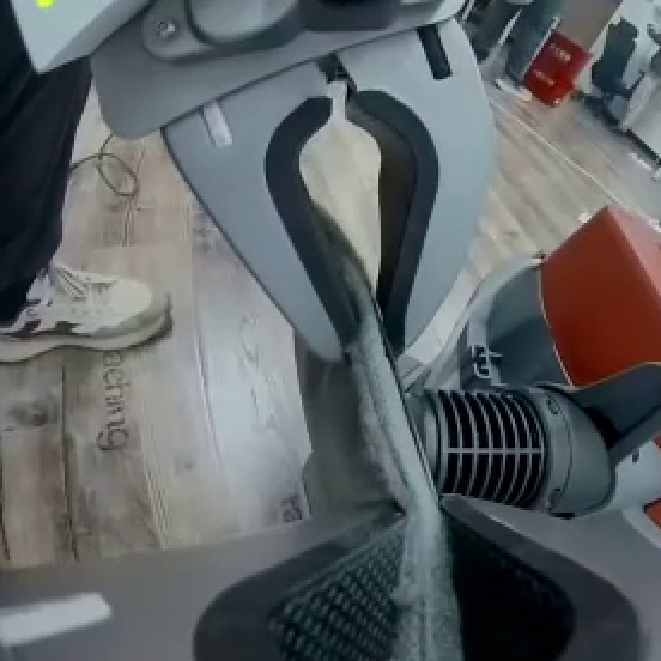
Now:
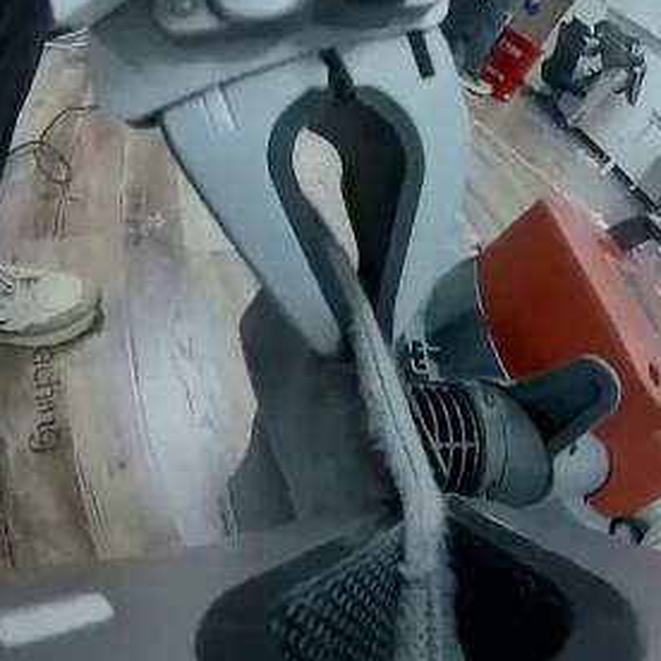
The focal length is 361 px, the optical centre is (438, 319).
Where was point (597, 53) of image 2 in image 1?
[647, 55]
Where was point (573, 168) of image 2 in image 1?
[626, 173]
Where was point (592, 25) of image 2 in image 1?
[641, 26]
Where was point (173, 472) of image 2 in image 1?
[238, 472]
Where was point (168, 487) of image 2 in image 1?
[233, 486]
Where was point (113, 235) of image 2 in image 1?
[181, 244]
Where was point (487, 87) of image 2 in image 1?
[527, 92]
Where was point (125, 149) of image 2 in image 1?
hidden
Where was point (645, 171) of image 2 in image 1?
out of view
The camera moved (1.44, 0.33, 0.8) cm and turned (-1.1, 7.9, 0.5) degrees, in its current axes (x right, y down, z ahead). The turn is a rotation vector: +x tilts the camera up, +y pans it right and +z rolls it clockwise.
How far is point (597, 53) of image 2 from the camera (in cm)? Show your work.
In image 1: (647, 55)
Lens distortion: too large to triangulate
Estimated depth ≈ 331.3 cm
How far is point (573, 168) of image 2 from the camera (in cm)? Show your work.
In image 1: (626, 173)
Lens distortion: too large to triangulate
Estimated depth ≈ 247.0 cm
